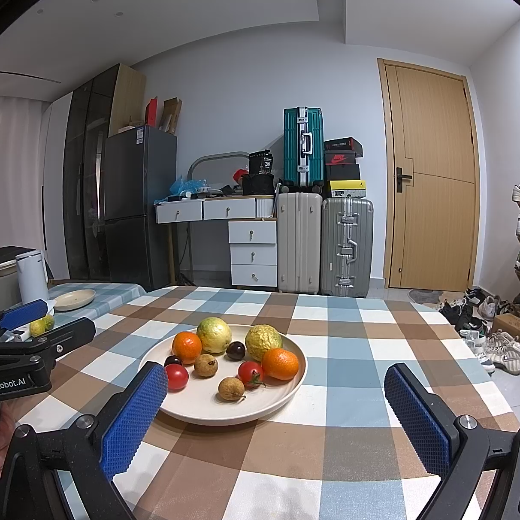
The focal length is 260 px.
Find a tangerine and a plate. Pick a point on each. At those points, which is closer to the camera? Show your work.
Tangerine: at (279, 363), depth ≈ 28.2 cm
Plate: at (198, 403), depth ≈ 25.2 cm
Comparison: 25.2 < 28.2
Closer to the camera: plate
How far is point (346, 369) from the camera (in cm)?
32.4
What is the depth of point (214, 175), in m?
2.18
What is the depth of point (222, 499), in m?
0.15
